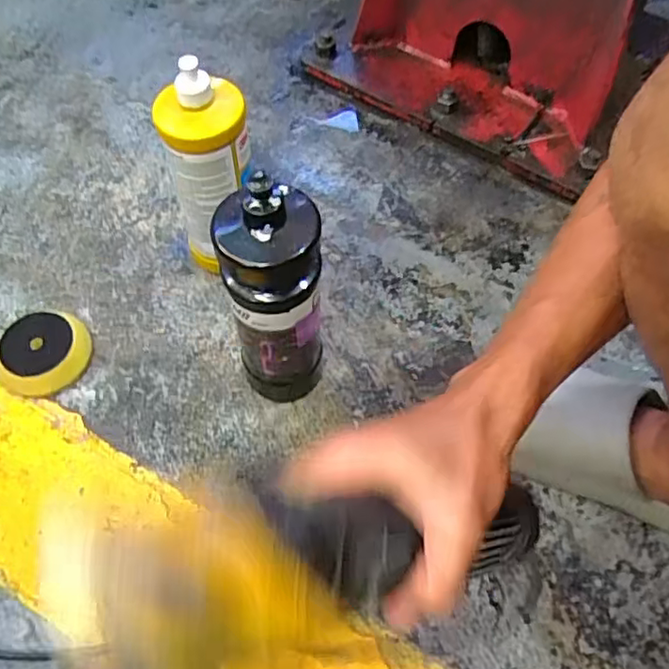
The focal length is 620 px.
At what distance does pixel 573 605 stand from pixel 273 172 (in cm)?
58.6

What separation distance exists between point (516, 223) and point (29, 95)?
2.222ft

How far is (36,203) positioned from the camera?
29.56 inches

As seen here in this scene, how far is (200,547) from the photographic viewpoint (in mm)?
236

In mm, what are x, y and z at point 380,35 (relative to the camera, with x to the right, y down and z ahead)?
(64, -433, 916)

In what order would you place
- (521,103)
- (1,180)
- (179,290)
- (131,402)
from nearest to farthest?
(131,402) < (179,290) < (1,180) < (521,103)

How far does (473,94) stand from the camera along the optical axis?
33.15 inches

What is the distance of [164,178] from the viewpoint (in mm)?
775

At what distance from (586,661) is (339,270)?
444mm

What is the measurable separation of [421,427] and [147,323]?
42.9cm

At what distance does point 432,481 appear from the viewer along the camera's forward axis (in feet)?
1.013

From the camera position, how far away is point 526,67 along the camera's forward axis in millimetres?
833

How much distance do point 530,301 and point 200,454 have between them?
36.3 cm

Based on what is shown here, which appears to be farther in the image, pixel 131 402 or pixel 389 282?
pixel 389 282

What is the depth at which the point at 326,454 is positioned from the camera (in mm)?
323

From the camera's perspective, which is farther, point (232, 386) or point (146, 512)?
point (232, 386)

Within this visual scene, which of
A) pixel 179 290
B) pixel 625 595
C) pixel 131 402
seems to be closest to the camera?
pixel 625 595

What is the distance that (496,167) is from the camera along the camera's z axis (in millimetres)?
804

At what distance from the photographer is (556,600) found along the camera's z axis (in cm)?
54.6

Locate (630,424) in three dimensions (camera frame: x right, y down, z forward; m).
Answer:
(0.258, 0.079, 0.561)

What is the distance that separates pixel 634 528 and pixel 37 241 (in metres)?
0.708

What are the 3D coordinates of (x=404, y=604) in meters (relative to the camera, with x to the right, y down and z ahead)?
(0.033, 0.128, 0.293)

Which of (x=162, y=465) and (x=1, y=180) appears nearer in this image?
(x=162, y=465)
